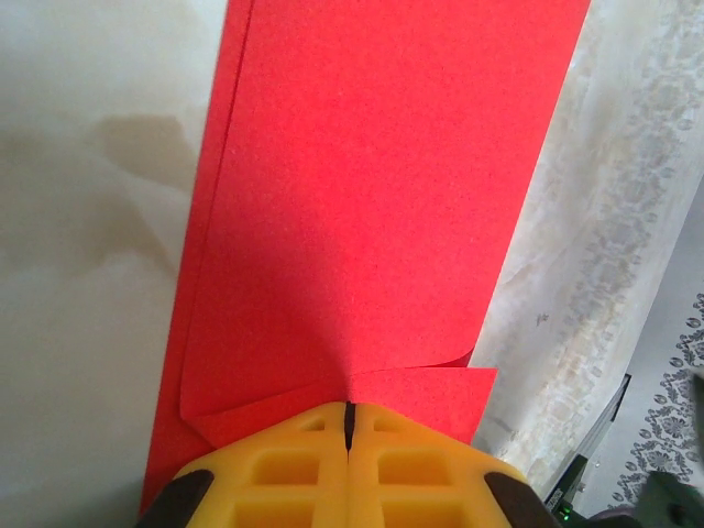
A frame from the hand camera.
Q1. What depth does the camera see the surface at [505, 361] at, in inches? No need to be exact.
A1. 7 in

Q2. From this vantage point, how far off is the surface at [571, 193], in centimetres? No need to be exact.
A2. 16 cm

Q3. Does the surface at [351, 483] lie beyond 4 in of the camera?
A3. no

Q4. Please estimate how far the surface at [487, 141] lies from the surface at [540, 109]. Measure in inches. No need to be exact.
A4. 1 in

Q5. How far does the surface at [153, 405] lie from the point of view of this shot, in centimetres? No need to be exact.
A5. 6 cm

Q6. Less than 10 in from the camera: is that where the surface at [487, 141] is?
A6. yes

